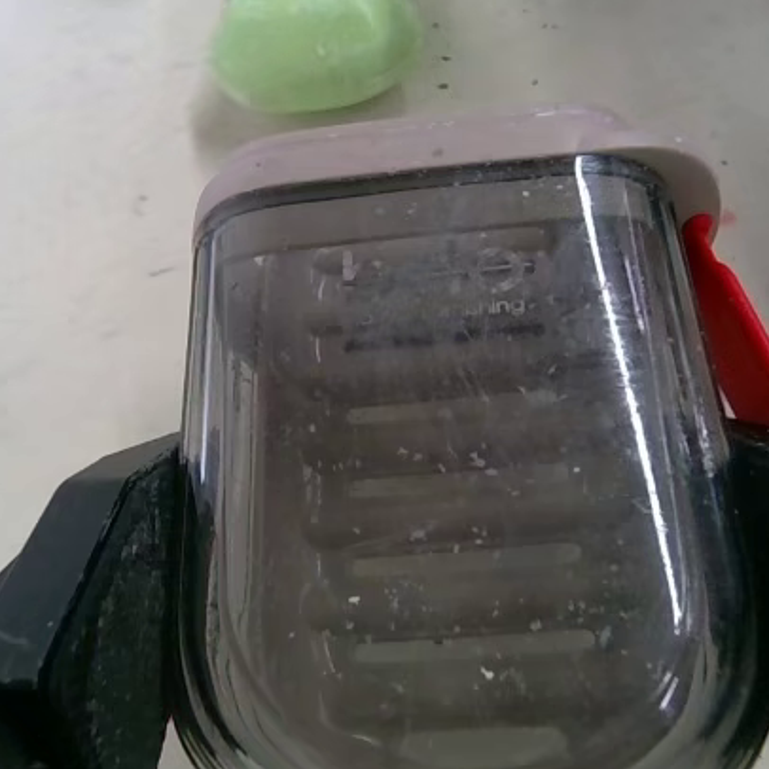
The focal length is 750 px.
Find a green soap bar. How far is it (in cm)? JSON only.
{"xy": [322, 29], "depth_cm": 17.3}
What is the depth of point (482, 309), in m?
0.088
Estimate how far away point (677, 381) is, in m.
0.084
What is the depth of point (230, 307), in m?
0.093
